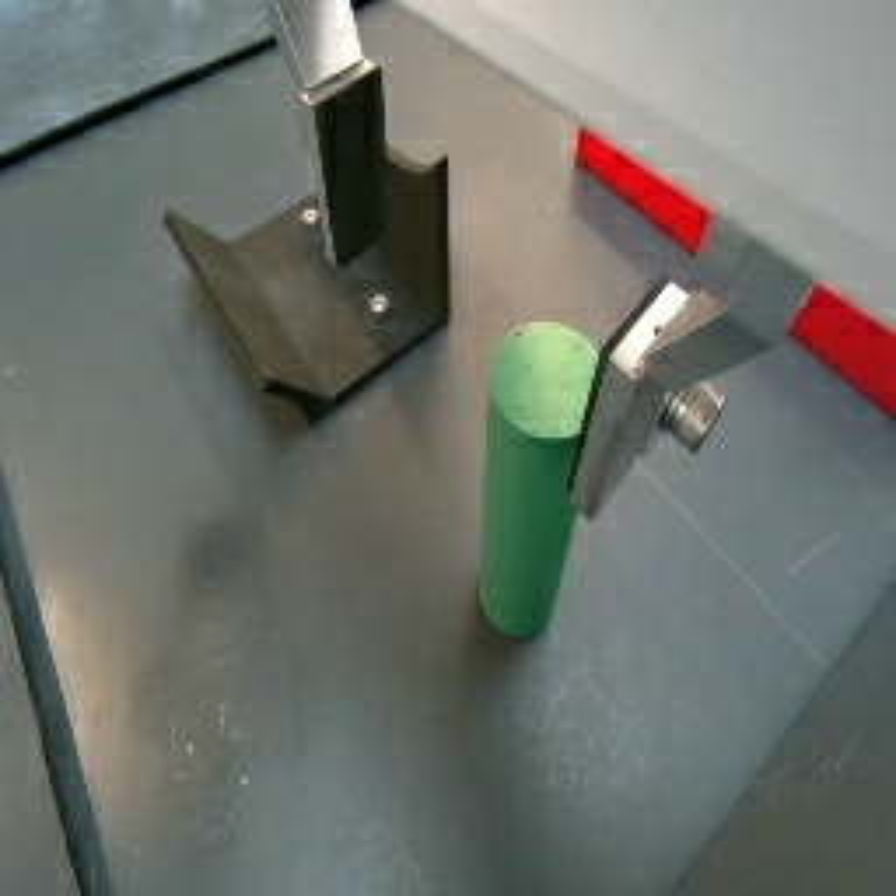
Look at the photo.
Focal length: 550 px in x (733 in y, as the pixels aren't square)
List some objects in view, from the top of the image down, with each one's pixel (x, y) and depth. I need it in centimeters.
black metal bracket: [306, 327]; 29.5 cm
green cylinder: [540, 376]; 15.0 cm

